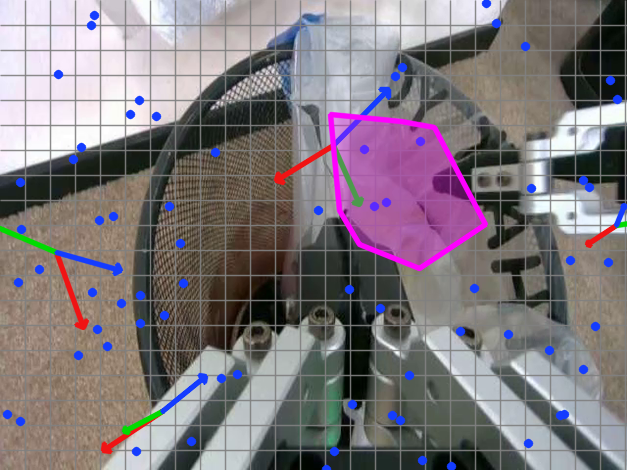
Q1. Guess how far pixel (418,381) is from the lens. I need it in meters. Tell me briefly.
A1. About 0.078 m.

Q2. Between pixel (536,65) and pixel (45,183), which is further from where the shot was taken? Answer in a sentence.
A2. That would be pixel (536,65).

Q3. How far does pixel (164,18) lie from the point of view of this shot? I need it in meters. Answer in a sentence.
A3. That's 0.269 m.

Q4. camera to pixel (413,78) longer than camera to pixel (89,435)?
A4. nope

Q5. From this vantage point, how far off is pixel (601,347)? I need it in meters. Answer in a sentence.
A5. It's about 0.461 m away.

